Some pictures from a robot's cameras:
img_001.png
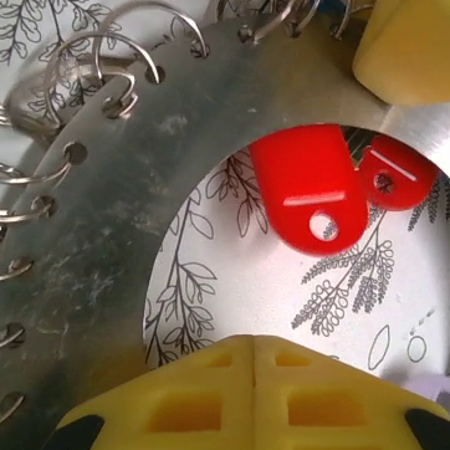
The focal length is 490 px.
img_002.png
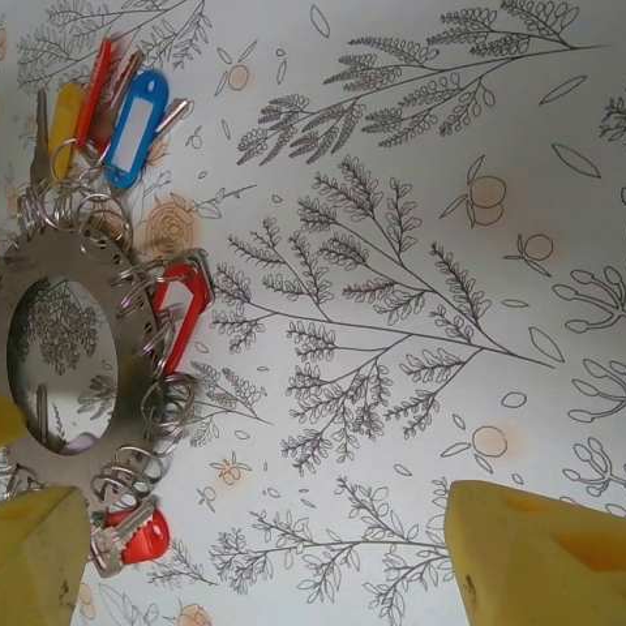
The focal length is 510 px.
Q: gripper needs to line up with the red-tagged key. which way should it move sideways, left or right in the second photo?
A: left
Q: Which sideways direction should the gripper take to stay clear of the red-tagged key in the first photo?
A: left
